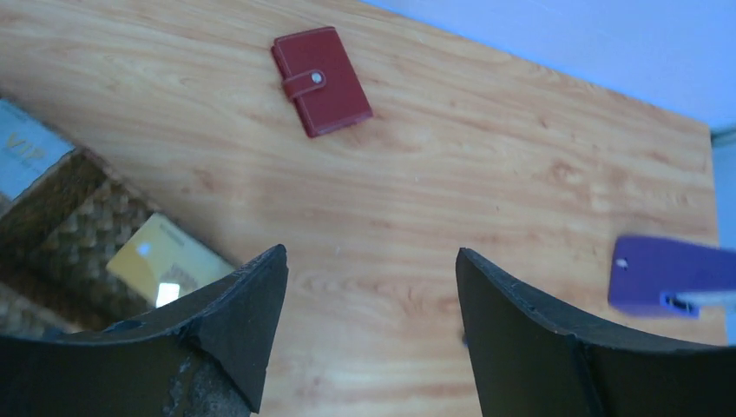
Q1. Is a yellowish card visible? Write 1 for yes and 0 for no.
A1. 1

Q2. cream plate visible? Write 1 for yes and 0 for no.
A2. 0

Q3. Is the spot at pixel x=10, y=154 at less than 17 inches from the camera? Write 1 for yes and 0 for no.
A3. 1

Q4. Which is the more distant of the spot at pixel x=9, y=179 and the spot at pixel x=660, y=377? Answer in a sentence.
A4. The spot at pixel x=9, y=179 is the more distant one.

